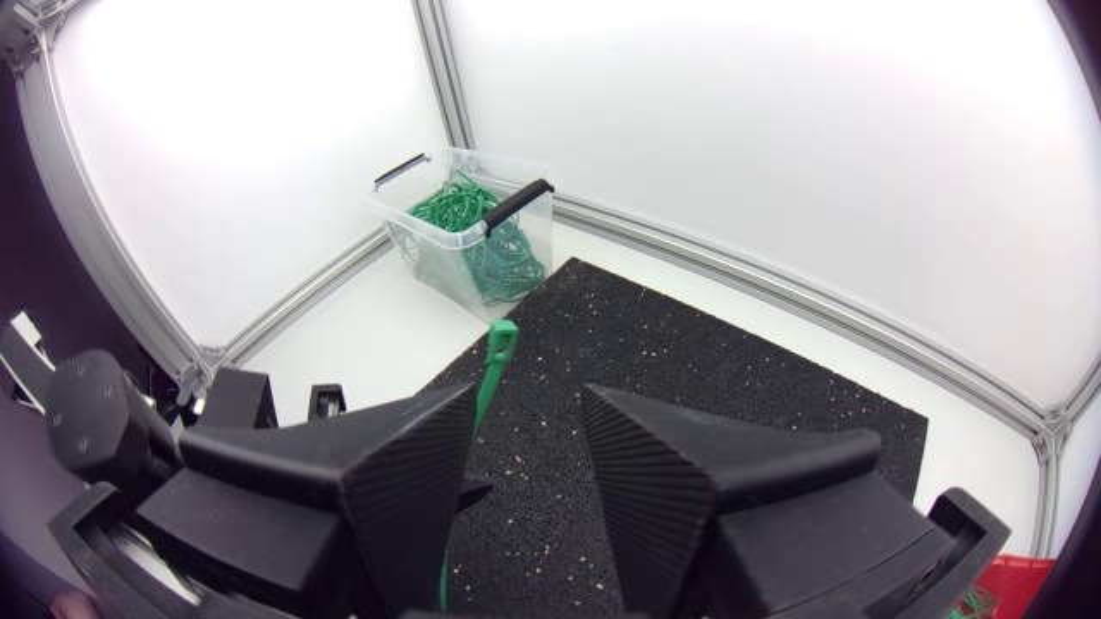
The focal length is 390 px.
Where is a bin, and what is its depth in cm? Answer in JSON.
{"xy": [484, 263], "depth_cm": 49.2}
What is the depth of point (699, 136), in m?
0.48
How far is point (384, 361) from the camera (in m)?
0.54
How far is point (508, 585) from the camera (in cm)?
28.8
